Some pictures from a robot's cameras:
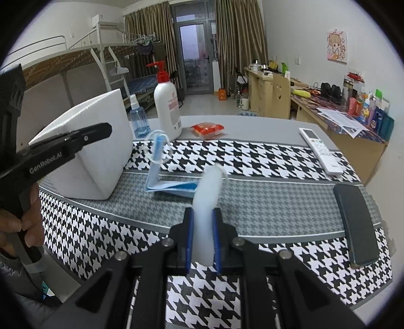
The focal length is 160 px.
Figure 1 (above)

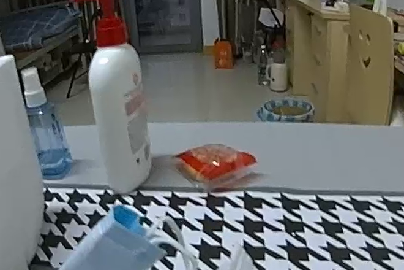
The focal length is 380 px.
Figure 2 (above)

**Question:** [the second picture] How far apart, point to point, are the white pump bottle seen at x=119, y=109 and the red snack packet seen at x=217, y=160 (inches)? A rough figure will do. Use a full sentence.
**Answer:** The segment joining the white pump bottle seen at x=119, y=109 and the red snack packet seen at x=217, y=160 has a length of 4 in.

